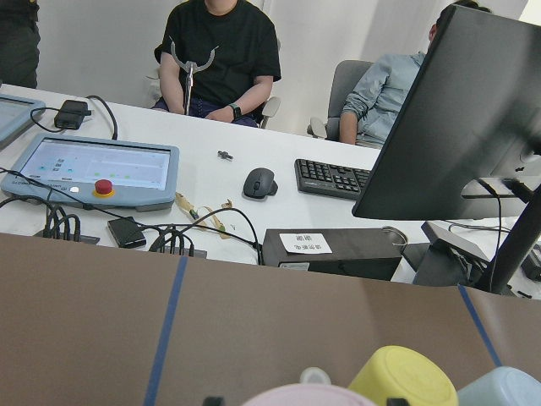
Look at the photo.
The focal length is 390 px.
Of pixel 437,148 and pixel 221,382, the one farther from the camera is pixel 437,148.
From where the picture was taken, pixel 253,292 is about 489 mm away.
The direct distance between pixel 46,298 and pixel 221,382 works out to 211 mm.
The actual distance between pixel 237,150 and pixel 47,324 is close to 682 mm.
The z-distance from the camera to pixel 46,298 is 421 mm.
In camera coordinates, pixel 47,324 has a depth of 397 mm.
